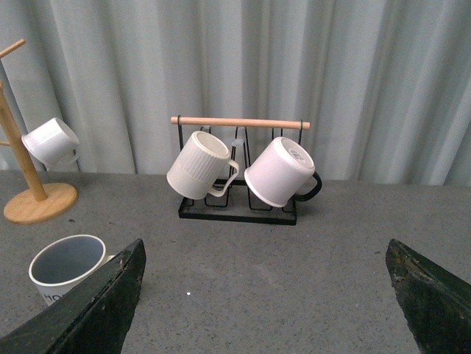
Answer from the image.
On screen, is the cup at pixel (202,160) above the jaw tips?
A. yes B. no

A

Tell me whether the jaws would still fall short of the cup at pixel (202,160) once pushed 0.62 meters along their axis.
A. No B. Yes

A

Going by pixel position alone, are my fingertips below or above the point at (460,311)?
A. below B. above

B

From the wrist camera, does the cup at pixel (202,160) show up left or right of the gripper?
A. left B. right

A

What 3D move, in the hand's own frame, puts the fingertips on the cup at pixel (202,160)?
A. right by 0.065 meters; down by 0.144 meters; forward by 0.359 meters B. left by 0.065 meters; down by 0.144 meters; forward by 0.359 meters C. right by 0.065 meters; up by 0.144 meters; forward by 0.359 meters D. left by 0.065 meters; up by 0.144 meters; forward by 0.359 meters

B

